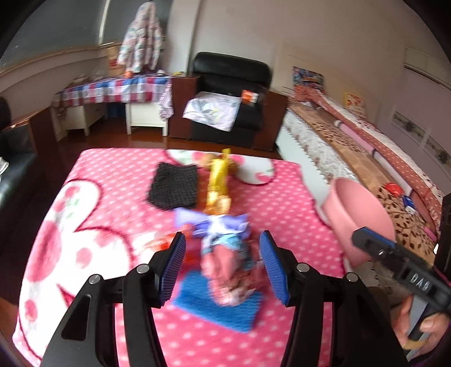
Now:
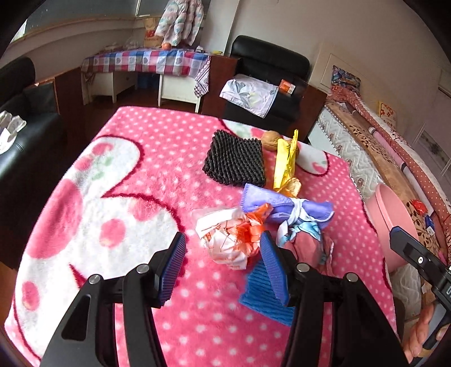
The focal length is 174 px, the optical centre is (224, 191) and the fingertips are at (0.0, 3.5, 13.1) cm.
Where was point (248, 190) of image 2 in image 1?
[177, 213]
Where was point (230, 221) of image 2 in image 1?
[153, 241]
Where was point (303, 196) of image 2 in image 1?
[240, 209]
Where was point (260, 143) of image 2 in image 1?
[195, 167]
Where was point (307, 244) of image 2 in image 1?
[222, 254]
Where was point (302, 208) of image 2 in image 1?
[219, 223]
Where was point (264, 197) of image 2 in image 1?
[189, 218]
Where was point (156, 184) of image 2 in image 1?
[111, 217]
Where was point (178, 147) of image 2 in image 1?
[128, 182]
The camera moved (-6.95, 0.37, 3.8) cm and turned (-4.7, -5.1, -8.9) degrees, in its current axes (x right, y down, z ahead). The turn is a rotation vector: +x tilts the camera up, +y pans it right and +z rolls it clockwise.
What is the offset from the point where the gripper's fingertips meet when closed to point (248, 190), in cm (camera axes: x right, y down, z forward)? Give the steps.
In image 1: (177, 213)
Lens distortion: small
With the camera's turn undone = (177, 213) rotated by (4.7, 5.1, 8.9) degrees = (192, 192)
Parallax in x = 192 - 248 = -56 px
Pixels from centre = 192 - 224 = -32 px
Depth = (focal length × move right - pixels from centre × move ahead) / parallax = (174 × (-6.95) - (-32) × 3.8) / (-56) = (-1209.3 - (-121.6)) / (-56) = -1087.7 / (-56) = 19.4 cm
Right of the camera = (x - centre x) × depth / focal length = (248 - 224) × 19.4 / 174 = 2.7 cm
Down from the camera = (y - centre y) × depth / focal length = (190 - 191) × 19.4 / 174 = -0.1 cm
Offset = (right, down, depth) - fingertips = (2.7, -0.1, 19.4) - (0.0, 3.5, 13.1) = (2.7, -3.6, 6.3) cm
Between the fingers? no
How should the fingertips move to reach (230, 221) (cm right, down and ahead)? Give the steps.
In image 1: (153, 241)
Lens distortion: too large to triangulate
Depth by eye ≈ 13.8 cm
Right of the camera = (x - centre x) × depth / focal length = (230 - 224) × 13.8 / 174 = 0.5 cm
Down from the camera = (y - centre y) × depth / focal length = (221 - 191) × 13.8 / 174 = 2.4 cm
Offset = (right, down, depth) - fingertips = (0.5, 2.4, 13.8) - (0.0, 3.5, 13.1) = (0.5, -1.1, 0.7) cm
Between the fingers? maybe
